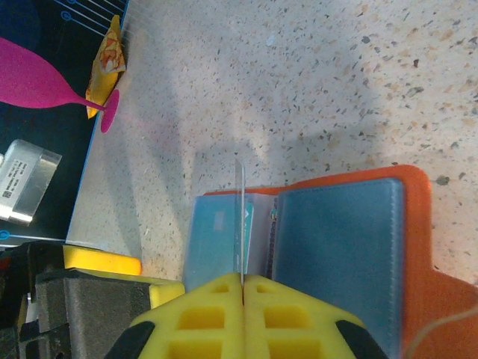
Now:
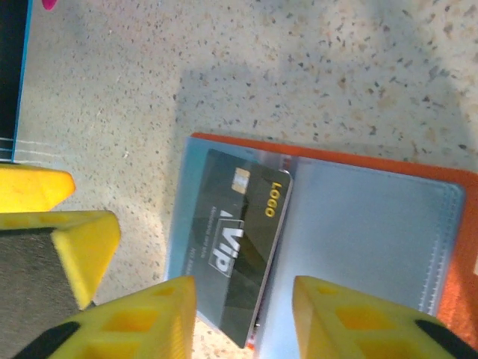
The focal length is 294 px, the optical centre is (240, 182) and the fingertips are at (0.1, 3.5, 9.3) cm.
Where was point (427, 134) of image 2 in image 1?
[367, 160]
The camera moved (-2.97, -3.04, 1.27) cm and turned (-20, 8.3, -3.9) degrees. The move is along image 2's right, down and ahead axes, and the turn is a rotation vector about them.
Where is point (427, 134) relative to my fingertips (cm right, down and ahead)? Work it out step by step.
Match in image 1: (367, 160)
Lens distortion: small
With the camera's turn undone = (367, 160) rotated by (20, -8.3, 3.9) degrees = (332, 62)
Shift in x = 332 - 427 = -95 px
Pixels from centre = 332 - 240 = 92 px
Depth = (focal length × move right - pixels from centre × move ahead) / shift = (294 × (-2.97) - 92 × 1.27) / (-95) = (-873.18 - 116.84) / (-95) = -990.02 / (-95) = 10.4 cm
Right of the camera = (x - centre x) × depth / focal length = (427 - 240) × 10.4 / 294 = 6.6 cm
Down from the camera = (y - centre y) × depth / focal length = (134 - 182) × 10.4 / 294 = -1.7 cm
Offset = (right, down, depth) - fingertips = (6.6, -1.7, 10.4) - (0.1, 3.5, 9.3) = (6.5, -5.2, 1.1) cm
Between the fingers? no
